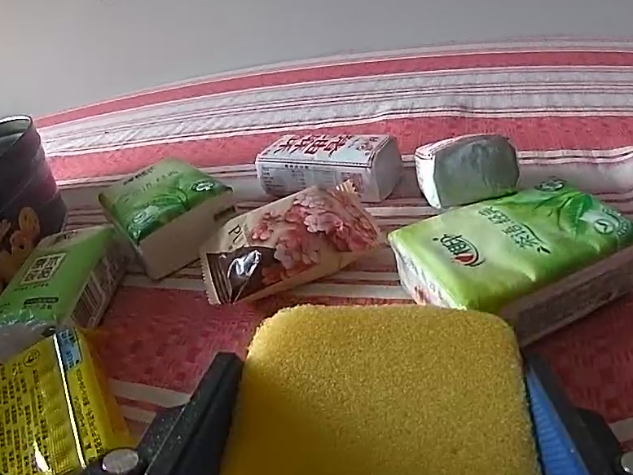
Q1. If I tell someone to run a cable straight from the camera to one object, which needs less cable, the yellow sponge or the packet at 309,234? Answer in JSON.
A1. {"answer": "the yellow sponge"}

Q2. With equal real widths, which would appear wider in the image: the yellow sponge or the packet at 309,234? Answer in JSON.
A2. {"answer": "the yellow sponge"}

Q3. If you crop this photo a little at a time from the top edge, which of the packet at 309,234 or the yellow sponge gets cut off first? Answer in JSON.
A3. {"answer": "the packet"}

